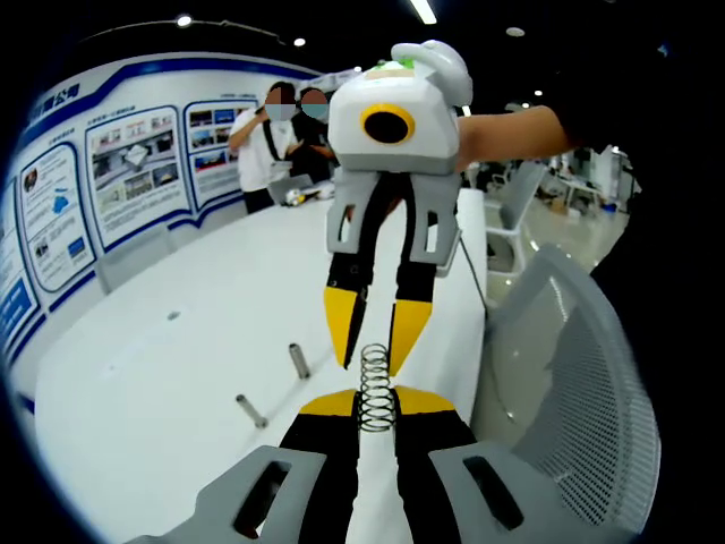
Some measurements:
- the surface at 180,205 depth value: 164 centimeters.
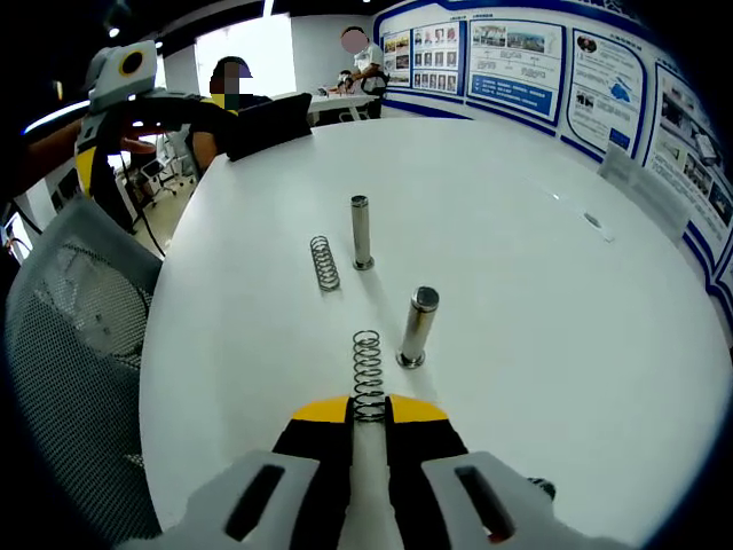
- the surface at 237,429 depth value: 11 centimeters.
